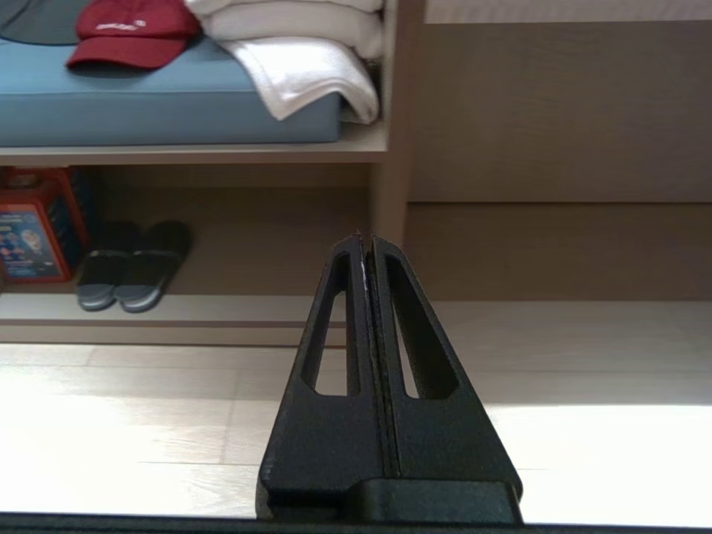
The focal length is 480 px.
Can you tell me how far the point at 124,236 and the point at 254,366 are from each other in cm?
43.8

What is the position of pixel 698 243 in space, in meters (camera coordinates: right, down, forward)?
(0.812, -0.055, 1.205)

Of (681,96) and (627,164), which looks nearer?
(681,96)

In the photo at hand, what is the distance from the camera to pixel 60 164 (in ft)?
2.35

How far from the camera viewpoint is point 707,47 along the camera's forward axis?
1080 millimetres

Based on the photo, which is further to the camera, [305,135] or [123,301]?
[123,301]

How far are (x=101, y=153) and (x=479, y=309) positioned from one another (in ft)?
2.54

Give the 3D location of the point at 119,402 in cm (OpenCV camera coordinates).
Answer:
(-43.5, 24.8, 85.3)

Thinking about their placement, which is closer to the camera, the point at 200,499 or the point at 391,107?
the point at 391,107

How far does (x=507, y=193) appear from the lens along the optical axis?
1302 millimetres

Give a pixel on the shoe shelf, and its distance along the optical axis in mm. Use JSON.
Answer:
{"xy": [217, 308], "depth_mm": 944}

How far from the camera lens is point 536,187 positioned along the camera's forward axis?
1.29 m

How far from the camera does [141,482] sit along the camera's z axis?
744mm

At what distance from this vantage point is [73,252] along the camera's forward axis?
1005 mm

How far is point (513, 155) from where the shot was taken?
123.4 cm

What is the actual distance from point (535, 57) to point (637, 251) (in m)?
0.51

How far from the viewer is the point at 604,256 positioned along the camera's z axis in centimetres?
116.8

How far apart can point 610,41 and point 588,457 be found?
2.774 ft
